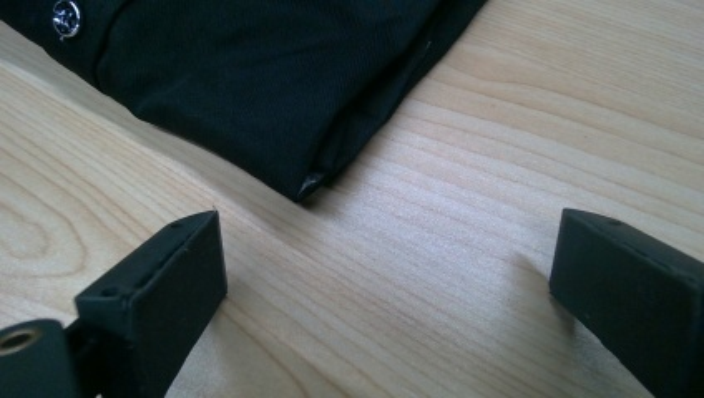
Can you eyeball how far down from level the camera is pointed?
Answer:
About 62 degrees
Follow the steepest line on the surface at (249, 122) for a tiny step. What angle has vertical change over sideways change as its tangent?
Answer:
About 6 degrees
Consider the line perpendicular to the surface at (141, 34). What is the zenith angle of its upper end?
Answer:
About 34 degrees
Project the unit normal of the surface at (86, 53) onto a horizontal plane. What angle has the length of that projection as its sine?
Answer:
About 46 degrees
